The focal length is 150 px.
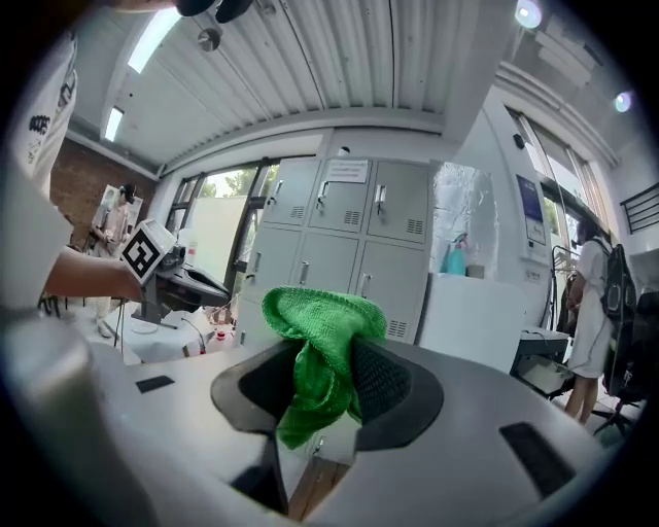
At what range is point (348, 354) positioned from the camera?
87 mm

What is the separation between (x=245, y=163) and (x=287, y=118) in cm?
102.5

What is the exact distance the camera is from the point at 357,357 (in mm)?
84

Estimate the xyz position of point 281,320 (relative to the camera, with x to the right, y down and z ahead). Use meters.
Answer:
(-0.031, 0.038, 0.093)

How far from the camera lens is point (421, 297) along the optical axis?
1.961 feet

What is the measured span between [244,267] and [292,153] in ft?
5.117

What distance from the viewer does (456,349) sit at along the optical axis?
1.566ft

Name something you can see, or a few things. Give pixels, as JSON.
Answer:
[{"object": "window", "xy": [222, 222]}]

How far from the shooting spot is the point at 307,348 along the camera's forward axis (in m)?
0.082

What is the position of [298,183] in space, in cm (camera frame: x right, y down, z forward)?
(-18.5, -44.9, 83.6)

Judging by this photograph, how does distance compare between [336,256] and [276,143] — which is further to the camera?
[276,143]

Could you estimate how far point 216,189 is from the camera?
2170 mm

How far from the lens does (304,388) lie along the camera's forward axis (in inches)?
3.20

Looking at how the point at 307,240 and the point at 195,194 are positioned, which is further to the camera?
the point at 195,194

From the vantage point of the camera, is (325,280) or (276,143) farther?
(276,143)

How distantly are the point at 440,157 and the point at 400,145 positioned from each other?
1.265 feet

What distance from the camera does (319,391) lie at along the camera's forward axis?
0.083 metres

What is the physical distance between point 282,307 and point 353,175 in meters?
0.837
